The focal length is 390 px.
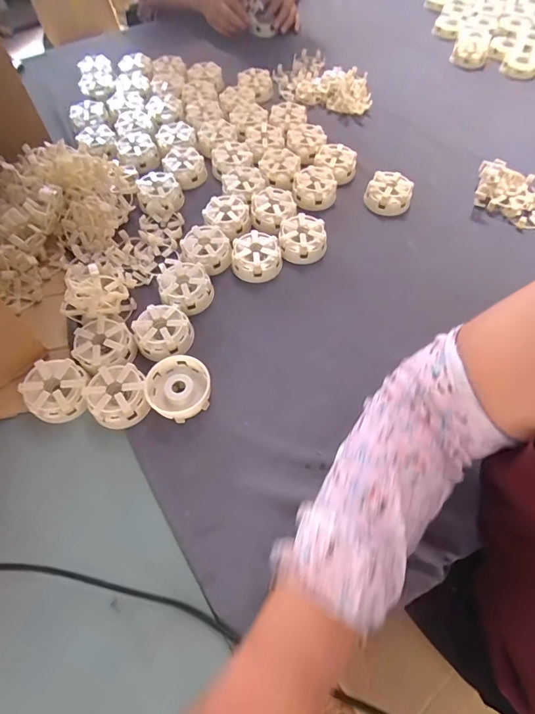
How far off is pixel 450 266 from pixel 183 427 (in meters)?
0.411

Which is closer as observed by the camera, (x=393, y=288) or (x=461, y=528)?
(x=461, y=528)

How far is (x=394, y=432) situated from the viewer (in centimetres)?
29.0

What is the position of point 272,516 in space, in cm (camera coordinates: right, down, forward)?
(0.5, 15.2, 37.0)

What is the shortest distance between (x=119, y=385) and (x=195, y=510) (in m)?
0.151

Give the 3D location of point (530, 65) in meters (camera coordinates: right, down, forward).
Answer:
(0.520, -0.576, 0.768)

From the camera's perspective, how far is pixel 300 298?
50.2 centimetres

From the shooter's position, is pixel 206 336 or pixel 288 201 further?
pixel 288 201

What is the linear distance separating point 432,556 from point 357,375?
0.188 meters

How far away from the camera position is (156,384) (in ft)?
1.395

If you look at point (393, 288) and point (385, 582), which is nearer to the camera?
point (385, 582)

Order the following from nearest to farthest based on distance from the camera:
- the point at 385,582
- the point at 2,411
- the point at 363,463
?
the point at 385,582 < the point at 363,463 < the point at 2,411

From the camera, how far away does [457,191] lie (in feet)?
1.951

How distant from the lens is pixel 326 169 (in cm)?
59.3

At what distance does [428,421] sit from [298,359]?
189mm

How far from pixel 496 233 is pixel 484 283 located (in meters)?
0.106

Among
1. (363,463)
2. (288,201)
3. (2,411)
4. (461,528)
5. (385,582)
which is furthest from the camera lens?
(288,201)

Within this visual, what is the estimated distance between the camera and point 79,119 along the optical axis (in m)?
0.686

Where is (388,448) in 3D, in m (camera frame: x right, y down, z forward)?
(0.088, 0.067, 0.284)

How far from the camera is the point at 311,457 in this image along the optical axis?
394 mm

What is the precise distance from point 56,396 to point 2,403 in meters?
0.072

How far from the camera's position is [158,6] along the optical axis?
0.918 metres

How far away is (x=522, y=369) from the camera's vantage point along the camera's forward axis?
25.6 cm
